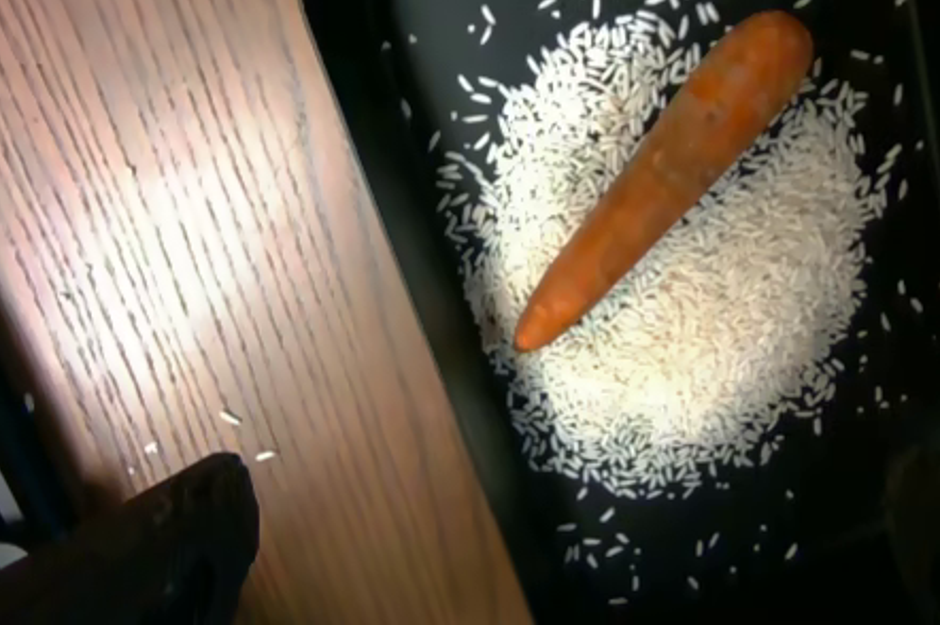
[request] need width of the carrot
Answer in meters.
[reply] Best guess: 0.021 metres.
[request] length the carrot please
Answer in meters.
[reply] Best guess, 0.128 metres.
